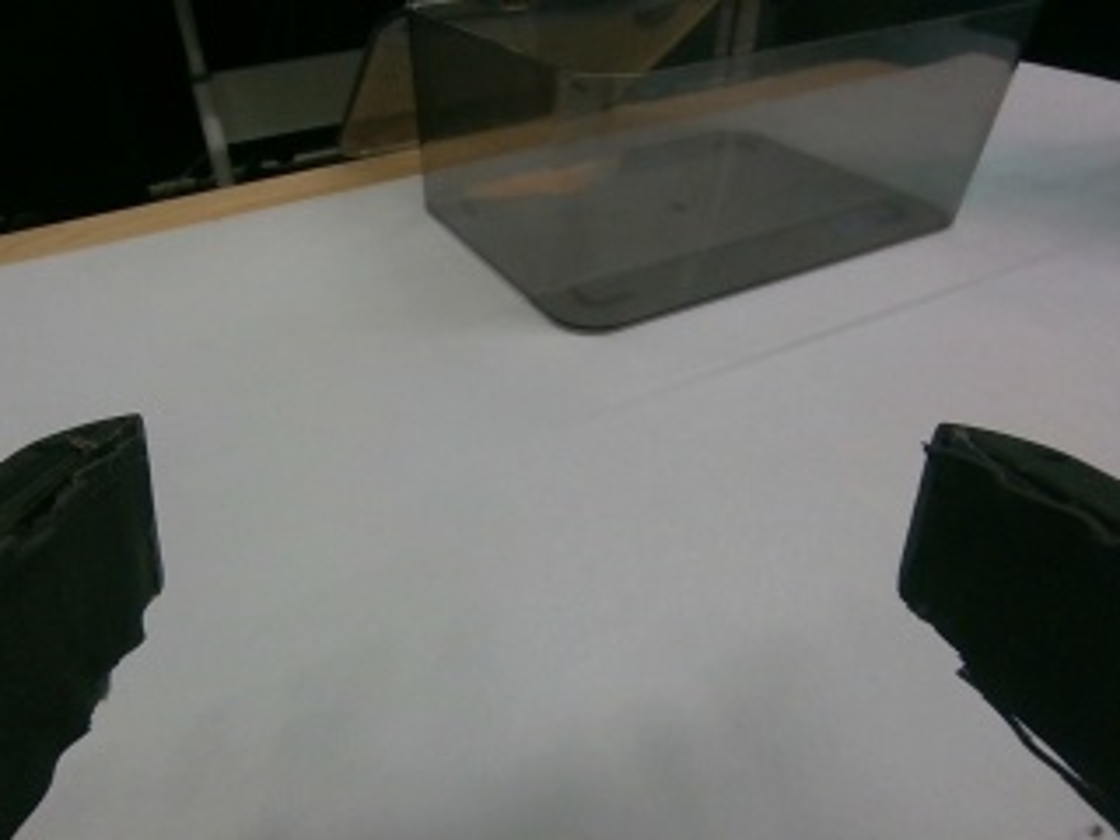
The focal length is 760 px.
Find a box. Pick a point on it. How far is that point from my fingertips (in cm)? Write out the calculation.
Where the fingertips would meet: pixel (523, 471), depth ≈ 11.4 cm
Box: pixel (687, 148), depth ≈ 26.9 cm
Ahead = object depth - fingertip depth = 26.9 - 11.4 = 15.5 cm
Right of the fingertips ≈ 7.2 cm
Down from the fingertips ≈ -10.4 cm
Distance = sqrt(ahead^2 + right^2 + down^2) = sqrt(15.5^2 + 7.2^2 + (-10.4)^2) = 20.0 cm
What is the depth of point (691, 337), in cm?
30.1
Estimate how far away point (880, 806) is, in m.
0.159
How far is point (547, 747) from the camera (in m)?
0.174
